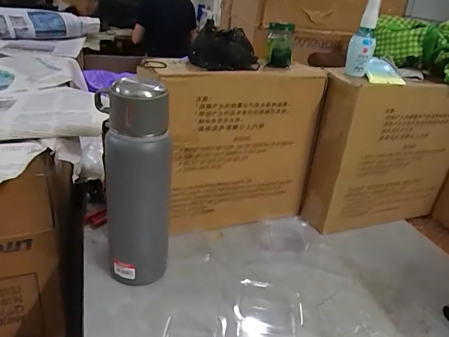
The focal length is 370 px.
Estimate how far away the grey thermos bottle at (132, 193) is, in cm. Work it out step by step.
Edge pixels: (129, 77), (149, 284)
Real span ~ 26.9 cm
Apparent span = sqrt((149 - 129)**2 + (284 - 77)**2) = 208 px
Depth = focal length * real span / apparent span = 370 * 26.9 / 208 = 47.9 cm
